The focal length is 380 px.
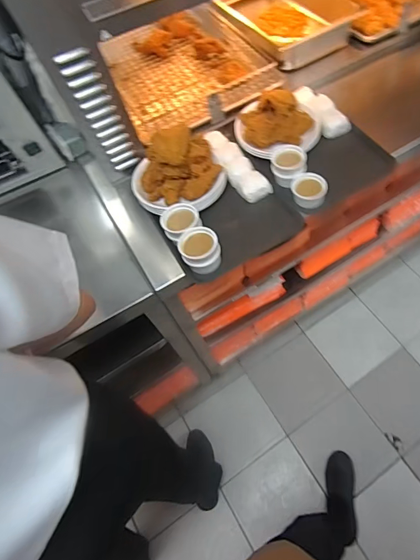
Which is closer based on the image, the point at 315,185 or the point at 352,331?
the point at 315,185

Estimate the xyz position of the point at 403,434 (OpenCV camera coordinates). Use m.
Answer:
(0.716, 0.566, 1.280)

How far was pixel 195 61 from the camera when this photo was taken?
118.1cm

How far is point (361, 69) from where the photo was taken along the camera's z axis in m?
1.16

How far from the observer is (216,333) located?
1221mm

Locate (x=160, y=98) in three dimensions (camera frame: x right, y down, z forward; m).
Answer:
(-0.123, -0.530, 1.132)

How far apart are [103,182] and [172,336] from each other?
0.45 metres

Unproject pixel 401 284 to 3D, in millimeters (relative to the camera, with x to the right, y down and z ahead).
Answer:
(832, 22, 1483)

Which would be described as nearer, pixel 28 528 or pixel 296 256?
pixel 28 528

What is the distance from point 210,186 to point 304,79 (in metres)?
0.54

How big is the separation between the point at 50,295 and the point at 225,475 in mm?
1135

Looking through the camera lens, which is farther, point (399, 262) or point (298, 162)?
point (399, 262)

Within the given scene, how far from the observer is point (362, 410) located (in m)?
1.33

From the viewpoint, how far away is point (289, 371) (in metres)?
1.47

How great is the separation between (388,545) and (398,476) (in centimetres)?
20.5

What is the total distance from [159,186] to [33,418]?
0.58 metres

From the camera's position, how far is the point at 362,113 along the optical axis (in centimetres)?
126.7

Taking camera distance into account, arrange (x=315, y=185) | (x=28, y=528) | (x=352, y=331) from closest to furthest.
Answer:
(x=28, y=528)
(x=315, y=185)
(x=352, y=331)

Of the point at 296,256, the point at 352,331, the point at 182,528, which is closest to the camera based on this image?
the point at 296,256

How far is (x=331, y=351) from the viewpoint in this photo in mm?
1460

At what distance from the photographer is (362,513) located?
3.911 feet

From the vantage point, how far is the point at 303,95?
1.00m

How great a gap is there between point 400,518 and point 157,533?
31.24 inches
